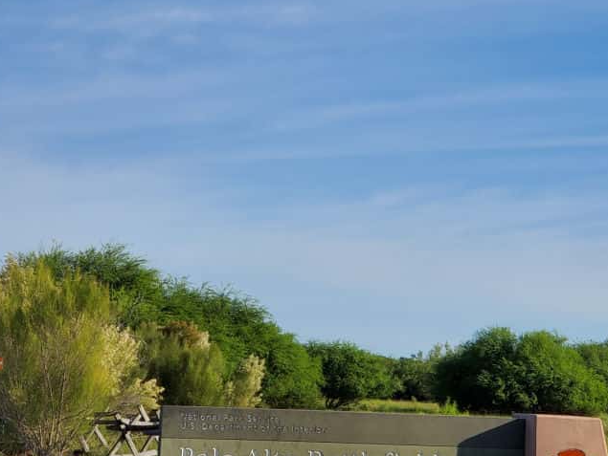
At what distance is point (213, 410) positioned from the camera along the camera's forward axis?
421 inches

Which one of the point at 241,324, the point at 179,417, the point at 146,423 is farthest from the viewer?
the point at 241,324

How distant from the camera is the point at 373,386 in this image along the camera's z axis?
76.4 metres

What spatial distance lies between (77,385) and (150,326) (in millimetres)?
13425

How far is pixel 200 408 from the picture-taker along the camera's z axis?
1096 cm

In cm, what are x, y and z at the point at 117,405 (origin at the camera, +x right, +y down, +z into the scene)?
(-444, 425, 2749)

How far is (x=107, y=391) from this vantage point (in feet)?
83.5

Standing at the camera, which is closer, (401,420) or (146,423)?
(401,420)

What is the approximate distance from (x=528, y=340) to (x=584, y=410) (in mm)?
4595

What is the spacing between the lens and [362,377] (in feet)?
247

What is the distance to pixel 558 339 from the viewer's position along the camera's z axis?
2436 inches

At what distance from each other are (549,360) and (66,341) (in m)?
37.7

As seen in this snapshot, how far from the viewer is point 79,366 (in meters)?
25.0

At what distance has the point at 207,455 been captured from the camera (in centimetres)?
1068

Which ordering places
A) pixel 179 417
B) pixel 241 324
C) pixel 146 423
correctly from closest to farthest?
pixel 179 417
pixel 146 423
pixel 241 324

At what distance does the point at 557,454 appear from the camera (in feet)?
35.7

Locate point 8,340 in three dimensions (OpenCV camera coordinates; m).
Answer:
(-6.45, 2.47, 25.23)

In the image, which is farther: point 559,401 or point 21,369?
point 559,401

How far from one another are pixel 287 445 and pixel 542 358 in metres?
49.0

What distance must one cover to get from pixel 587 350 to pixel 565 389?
15.7 m

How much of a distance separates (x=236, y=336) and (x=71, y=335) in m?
30.5

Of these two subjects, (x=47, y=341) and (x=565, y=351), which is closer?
(x=47, y=341)

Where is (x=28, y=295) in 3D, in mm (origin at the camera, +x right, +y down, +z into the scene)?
(-6157, 1521, 25797)
